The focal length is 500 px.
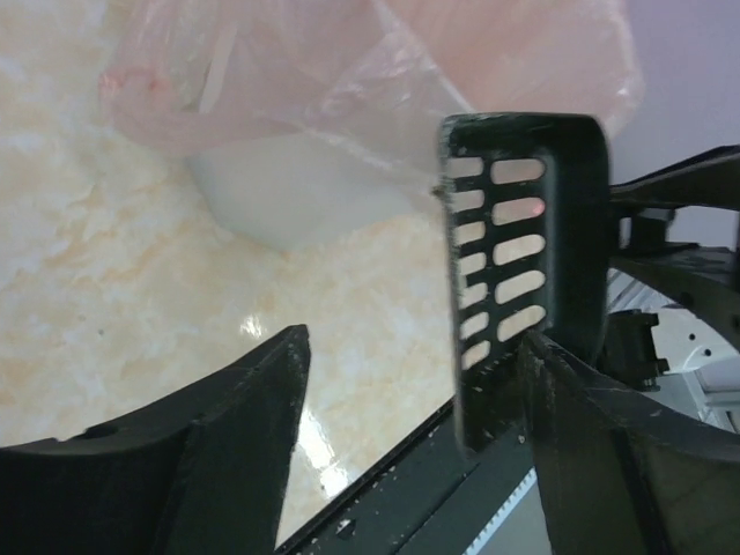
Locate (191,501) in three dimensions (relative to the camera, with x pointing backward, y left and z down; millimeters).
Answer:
(-74, 26, 33)

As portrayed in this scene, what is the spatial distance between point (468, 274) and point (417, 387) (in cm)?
34.0

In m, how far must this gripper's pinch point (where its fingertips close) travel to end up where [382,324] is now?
0.351

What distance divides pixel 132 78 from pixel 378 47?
0.523ft

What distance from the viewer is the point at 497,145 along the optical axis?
19.2 centimetres

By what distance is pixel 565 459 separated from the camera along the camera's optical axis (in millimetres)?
99

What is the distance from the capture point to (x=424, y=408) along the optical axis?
502 millimetres

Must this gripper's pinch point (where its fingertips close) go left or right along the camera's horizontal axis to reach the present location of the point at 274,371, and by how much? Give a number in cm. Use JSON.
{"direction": "left", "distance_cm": 3.3}

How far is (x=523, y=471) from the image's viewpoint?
0.543 m

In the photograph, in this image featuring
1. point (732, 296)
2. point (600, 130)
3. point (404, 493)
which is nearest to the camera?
point (732, 296)

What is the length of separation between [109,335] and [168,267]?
0.066m

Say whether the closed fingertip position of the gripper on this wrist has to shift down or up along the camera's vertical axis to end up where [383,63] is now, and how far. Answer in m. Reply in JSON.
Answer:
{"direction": "up", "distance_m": 0.100}

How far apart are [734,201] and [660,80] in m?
0.650

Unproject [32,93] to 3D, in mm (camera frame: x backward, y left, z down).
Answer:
(-384, 246, -135)

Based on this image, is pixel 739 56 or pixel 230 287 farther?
pixel 739 56

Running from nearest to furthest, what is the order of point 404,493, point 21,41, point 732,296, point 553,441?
point 553,441 < point 732,296 < point 21,41 < point 404,493

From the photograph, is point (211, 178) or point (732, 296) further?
point (211, 178)

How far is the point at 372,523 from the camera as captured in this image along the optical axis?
441 mm

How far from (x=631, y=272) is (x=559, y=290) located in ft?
0.128

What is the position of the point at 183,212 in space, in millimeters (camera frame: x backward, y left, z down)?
(-421, 152, -53)

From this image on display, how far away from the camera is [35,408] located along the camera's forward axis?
1.120 feet

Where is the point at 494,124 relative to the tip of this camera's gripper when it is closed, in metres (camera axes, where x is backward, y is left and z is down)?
(-0.038, -0.035, -0.078)

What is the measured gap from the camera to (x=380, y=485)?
1.495 ft

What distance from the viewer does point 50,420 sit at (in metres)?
0.344

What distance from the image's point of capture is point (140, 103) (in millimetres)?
264

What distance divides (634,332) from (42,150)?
1.782 ft
